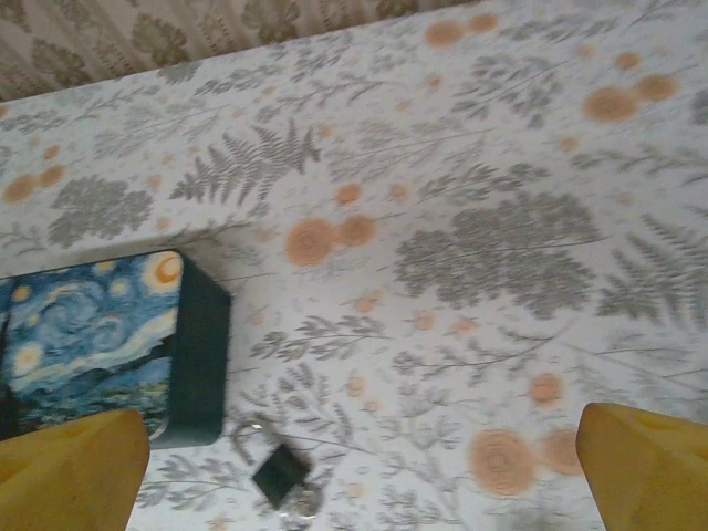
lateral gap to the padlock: 2.1 inches left.
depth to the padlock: 11.3 inches.
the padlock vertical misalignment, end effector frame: 7.0 inches down.
